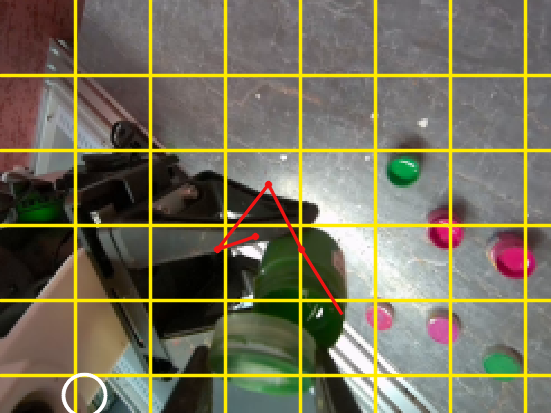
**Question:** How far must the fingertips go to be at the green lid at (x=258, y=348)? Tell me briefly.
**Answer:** approx 0.7in

